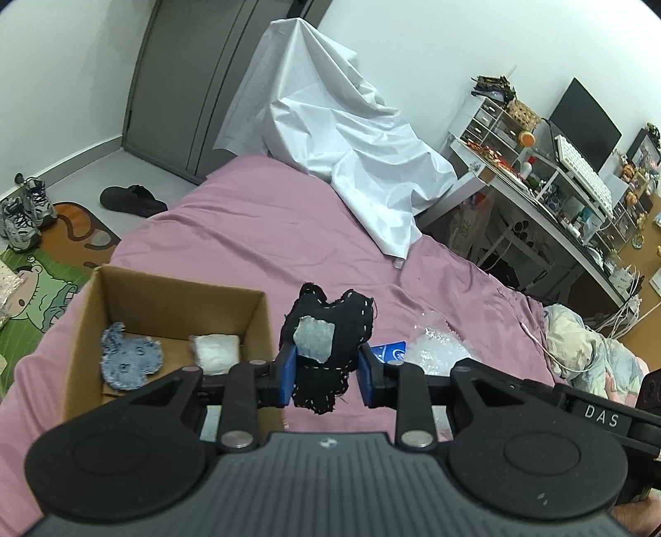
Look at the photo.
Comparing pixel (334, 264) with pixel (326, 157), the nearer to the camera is pixel (334, 264).
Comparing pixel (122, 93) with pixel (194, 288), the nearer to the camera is pixel (194, 288).
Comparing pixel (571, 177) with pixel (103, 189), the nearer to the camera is pixel (571, 177).
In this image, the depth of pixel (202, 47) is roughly 0.954 m.
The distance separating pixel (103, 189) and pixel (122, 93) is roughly 0.510 m.
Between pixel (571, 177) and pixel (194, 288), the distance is 1.136 m.
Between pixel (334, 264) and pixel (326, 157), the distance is 0.351 m.
